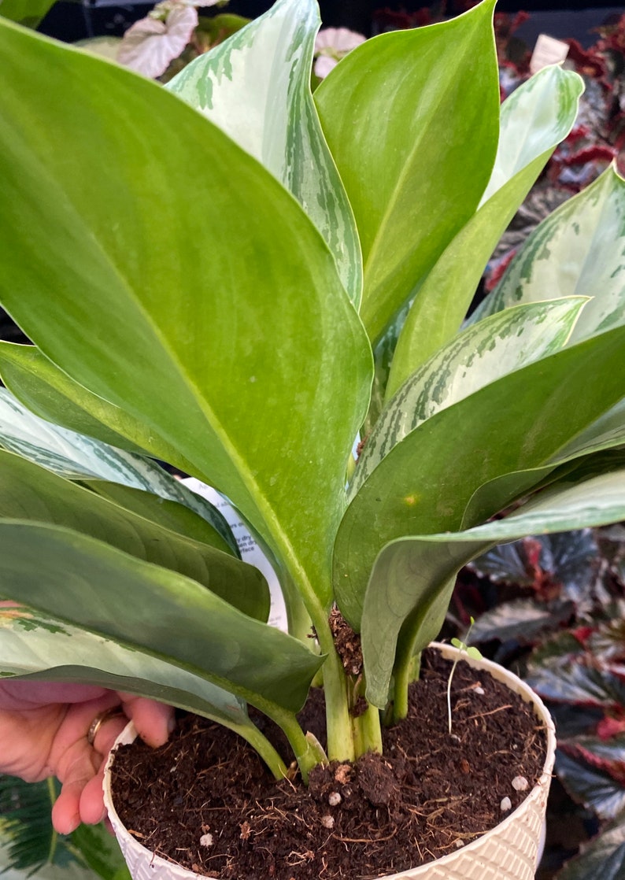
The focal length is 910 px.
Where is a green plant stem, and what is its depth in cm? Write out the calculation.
Location: (329, 671)
Opposite edges: (287, 545), (347, 760)
Size in pixels = sqrt((347 - 287)^2 + (760 - 545)^2) = 223 px
Real size: about 7.1 cm
Distance from the camera = focal length * real size / size in pixels = 910 * 7.1 / 223 = 29.0 cm
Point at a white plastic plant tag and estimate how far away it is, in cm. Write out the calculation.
Location: (246, 549)
Opposite edges: (194, 477), (287, 626)
Size in pixels = sqrt((287 - 194)^2 + (626 - 477)^2) = 176 px
Real size: about 7.4 cm
Distance from the camera = focal length * real size / size in pixels = 910 * 7.4 / 176 = 38.3 cm
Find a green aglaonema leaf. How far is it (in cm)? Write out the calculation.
Location: (495, 211)
Opposite edges: (389, 396), (566, 72)
Size in pixels = sqrt((566 - 389)^2 + (396 - 72)^2) = 369 px
Real size: about 12.6 cm
Distance from the camera = focal length * real size / size in pixels = 910 * 12.6 / 369 = 31.1 cm
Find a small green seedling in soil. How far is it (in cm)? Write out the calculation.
Location: (469, 654)
Opposite edges: (450, 735), (471, 618)
Size in pixels = sqrt((471 - 450)^2 + (735 - 618)^2) = 119 px
Real size: about 4.6 cm
Distance from the camera = focal length * real size / size in pixels = 910 * 4.6 / 119 = 35.2 cm
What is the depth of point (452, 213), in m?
0.298
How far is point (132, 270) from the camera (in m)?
0.208
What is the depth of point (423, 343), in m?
0.307
